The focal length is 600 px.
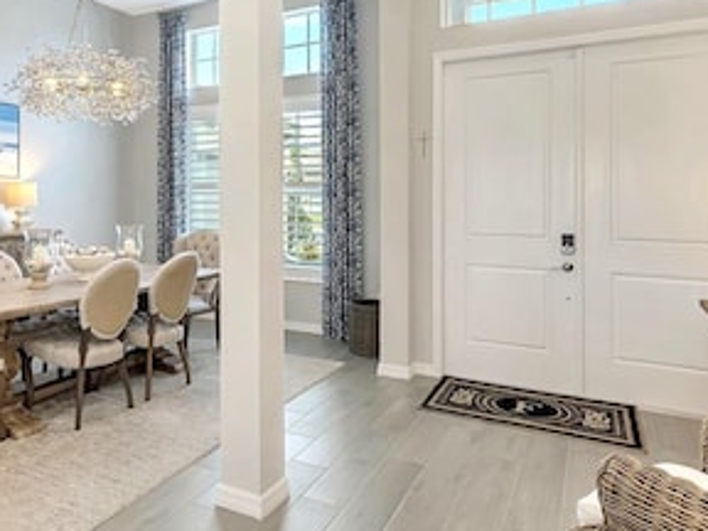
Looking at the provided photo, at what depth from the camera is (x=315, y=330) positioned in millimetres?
6077

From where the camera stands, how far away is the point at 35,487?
2697mm

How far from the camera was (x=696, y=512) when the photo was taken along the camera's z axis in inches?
72.2

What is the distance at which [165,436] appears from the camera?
3374mm

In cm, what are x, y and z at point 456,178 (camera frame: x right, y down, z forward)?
(70, -67, 453)

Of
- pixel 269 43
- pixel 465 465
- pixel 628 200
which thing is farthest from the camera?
pixel 628 200

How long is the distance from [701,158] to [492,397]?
1947 millimetres

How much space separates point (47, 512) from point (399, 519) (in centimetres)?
149

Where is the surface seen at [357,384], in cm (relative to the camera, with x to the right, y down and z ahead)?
(-3, 82, 447)

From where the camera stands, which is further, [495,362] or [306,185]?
[306,185]

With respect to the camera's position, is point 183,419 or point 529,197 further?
point 529,197

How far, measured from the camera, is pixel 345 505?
2.80 m

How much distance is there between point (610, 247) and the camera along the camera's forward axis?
422cm

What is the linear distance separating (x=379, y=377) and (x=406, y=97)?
2096mm

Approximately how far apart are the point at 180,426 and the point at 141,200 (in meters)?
3.88

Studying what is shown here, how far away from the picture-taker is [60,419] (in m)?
3.51

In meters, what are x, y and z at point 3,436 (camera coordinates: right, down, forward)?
(-1.94, 0.93, 3.14)

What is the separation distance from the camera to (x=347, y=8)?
17.8 feet

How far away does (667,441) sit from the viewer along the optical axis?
12.3 ft

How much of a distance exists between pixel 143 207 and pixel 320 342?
274cm

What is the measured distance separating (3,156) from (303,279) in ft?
10.3

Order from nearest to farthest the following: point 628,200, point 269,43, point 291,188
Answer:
point 269,43
point 628,200
point 291,188

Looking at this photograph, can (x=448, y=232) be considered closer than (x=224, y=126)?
No
